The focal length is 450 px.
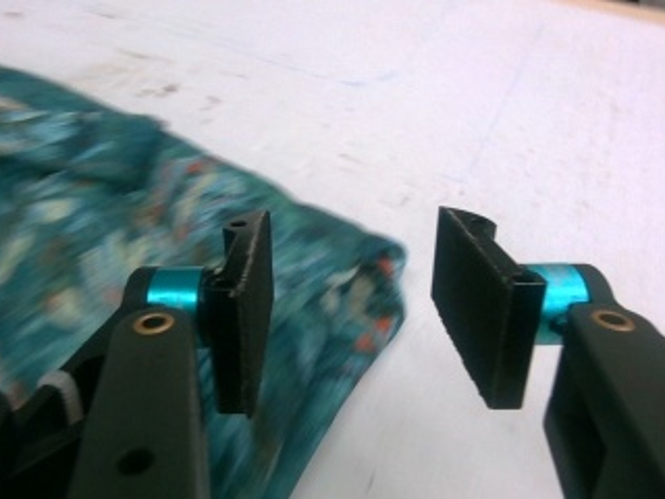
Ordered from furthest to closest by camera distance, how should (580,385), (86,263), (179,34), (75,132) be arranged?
(179,34)
(75,132)
(86,263)
(580,385)

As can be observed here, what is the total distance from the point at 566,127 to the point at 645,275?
10.5 cm

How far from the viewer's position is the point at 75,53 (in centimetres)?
30.5

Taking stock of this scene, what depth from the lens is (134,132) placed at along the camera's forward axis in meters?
0.221

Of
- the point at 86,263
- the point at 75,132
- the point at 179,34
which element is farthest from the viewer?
the point at 179,34

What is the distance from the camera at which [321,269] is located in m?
0.190

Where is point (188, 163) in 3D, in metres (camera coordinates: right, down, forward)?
(-0.072, -0.043, 0.221)

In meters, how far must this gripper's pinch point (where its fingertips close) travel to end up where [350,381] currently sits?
0.065

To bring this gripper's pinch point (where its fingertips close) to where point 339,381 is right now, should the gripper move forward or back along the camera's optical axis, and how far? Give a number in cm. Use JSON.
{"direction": "forward", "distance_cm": 4.9}

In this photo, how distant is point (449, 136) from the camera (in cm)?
26.1

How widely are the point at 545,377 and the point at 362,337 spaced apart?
70 millimetres

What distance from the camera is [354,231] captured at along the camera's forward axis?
0.657 feet

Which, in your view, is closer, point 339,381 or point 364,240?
point 339,381

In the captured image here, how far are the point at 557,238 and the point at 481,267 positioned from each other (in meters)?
0.150

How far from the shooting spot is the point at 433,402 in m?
0.165

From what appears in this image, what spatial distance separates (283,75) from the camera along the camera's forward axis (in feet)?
0.960

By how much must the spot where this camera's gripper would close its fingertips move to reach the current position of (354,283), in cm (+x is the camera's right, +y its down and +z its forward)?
(0.6, 0.8, 7.3)

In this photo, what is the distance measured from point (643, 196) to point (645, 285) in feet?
0.197

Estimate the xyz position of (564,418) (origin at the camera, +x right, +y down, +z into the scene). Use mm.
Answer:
(37, 27, 74)

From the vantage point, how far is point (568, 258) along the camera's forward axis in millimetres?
210

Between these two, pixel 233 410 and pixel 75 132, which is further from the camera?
pixel 75 132

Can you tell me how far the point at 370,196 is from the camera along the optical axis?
228mm

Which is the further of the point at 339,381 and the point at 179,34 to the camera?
the point at 179,34

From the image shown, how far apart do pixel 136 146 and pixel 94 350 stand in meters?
0.174

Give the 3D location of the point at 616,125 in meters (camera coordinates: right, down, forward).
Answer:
(0.168, -0.073, 0.275)

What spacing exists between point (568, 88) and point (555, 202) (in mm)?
111

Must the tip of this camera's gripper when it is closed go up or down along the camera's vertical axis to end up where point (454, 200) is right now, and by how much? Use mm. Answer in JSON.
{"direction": "up", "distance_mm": 31}
